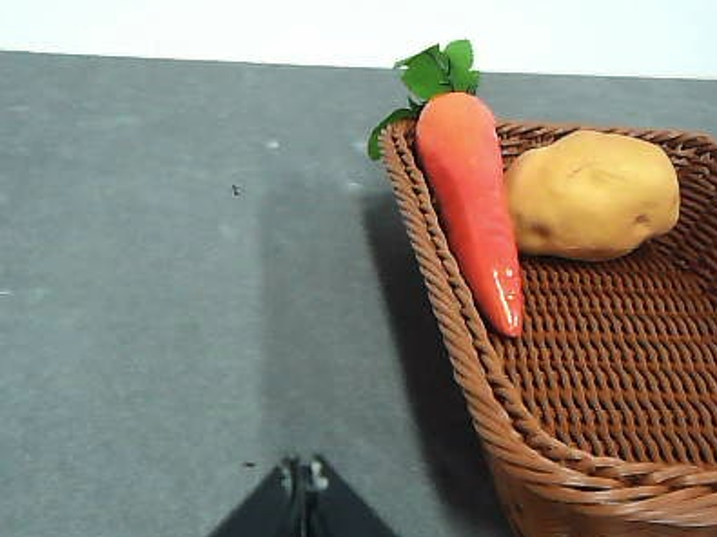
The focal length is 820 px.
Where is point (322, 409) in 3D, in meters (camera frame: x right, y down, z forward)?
(-0.014, 0.056, 0.326)

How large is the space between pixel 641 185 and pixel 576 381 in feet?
0.384

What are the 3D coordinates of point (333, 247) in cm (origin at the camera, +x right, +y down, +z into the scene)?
(-1.4, -1.1, 44.2)

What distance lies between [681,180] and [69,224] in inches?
13.09

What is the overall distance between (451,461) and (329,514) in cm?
21.0

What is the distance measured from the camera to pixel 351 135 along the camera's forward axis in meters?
0.600

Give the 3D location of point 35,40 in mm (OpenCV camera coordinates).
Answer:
(-269, -190, 685)

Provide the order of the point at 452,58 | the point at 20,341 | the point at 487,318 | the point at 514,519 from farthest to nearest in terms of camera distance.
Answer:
the point at 452,58
the point at 487,318
the point at 20,341
the point at 514,519

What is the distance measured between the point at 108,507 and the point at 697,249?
0.323 metres

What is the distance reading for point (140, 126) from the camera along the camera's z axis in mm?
573

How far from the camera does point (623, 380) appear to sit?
0.353 meters

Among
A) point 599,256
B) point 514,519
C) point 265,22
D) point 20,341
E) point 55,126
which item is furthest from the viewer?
point 265,22

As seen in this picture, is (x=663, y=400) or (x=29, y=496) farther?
(x=663, y=400)

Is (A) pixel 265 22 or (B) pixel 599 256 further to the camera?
(A) pixel 265 22

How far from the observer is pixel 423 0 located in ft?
2.392

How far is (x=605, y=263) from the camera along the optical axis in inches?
17.45

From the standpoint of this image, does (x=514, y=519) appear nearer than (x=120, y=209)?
Yes

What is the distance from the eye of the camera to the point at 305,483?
116 mm

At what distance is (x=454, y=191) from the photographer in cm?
39.5

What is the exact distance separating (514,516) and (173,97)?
47.2 cm

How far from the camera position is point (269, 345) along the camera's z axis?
1.177 feet

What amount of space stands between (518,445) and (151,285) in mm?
219

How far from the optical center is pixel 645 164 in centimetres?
41.8
